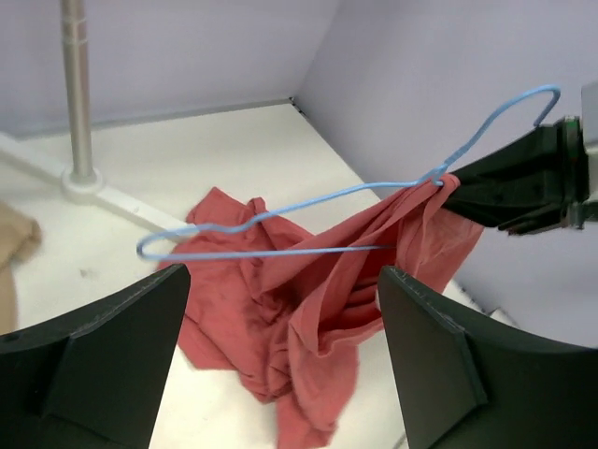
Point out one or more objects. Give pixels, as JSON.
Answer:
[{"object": "hanger", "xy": [280, 251]}]

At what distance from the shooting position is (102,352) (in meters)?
0.083

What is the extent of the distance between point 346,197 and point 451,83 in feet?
1.015

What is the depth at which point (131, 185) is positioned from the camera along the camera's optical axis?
59.8 centimetres

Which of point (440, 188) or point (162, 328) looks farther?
point (440, 188)

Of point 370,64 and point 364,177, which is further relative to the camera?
point 364,177

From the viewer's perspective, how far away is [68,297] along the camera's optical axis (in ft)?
1.503

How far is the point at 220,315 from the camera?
0.500m

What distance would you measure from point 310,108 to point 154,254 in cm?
62.6

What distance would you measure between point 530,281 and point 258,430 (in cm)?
61.7

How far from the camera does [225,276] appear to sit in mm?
547

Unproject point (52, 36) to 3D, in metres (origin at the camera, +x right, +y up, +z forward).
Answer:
(-0.345, 0.274, 0.514)

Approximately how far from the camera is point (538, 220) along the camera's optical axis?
11.27 inches

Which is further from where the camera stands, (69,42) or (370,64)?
(370,64)

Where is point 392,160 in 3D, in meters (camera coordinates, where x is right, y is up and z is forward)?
(0.230, 0.164, 0.863)

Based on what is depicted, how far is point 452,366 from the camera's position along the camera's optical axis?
0.081m

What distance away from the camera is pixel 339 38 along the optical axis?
0.857 m

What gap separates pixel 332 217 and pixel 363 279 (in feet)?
1.163
